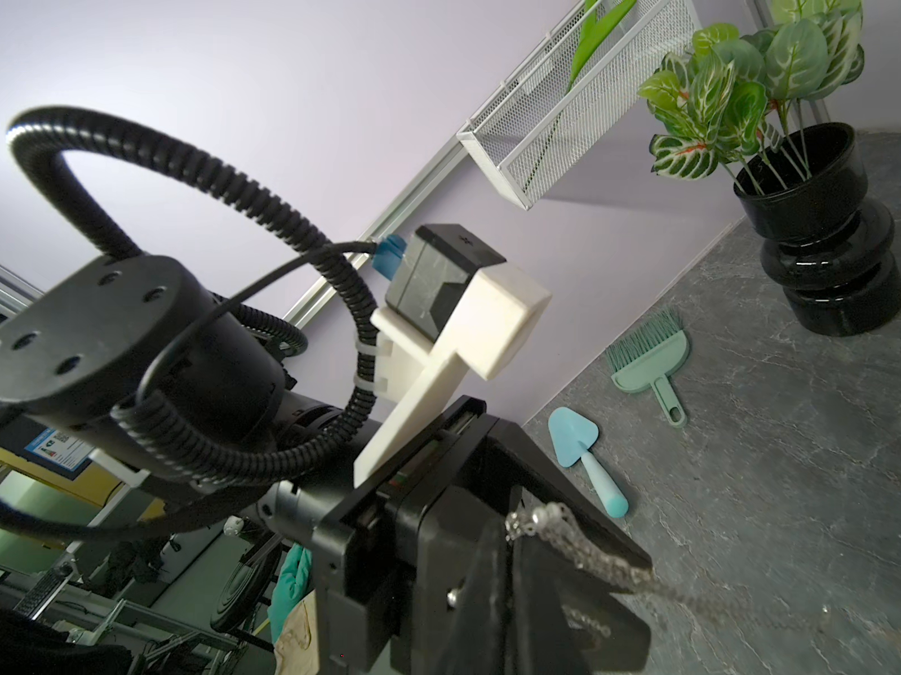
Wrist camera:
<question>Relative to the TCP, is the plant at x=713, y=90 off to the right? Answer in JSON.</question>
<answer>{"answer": true}</answer>
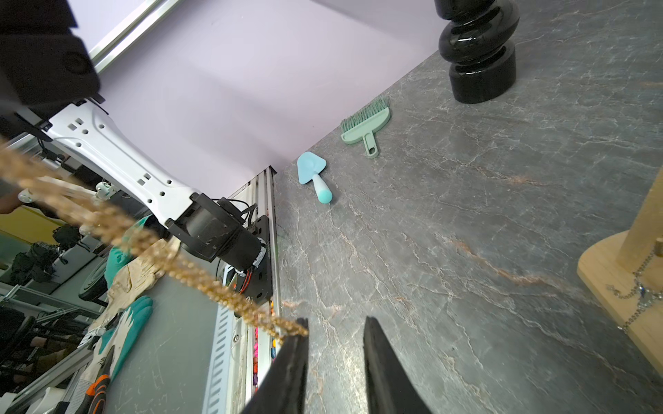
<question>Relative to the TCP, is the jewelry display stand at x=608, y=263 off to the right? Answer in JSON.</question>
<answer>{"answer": true}</answer>
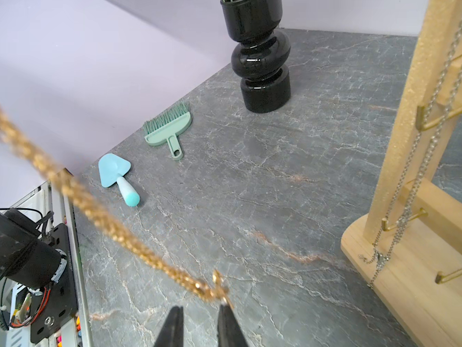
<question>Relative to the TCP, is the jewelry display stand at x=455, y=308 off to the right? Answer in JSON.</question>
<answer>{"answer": true}</answer>
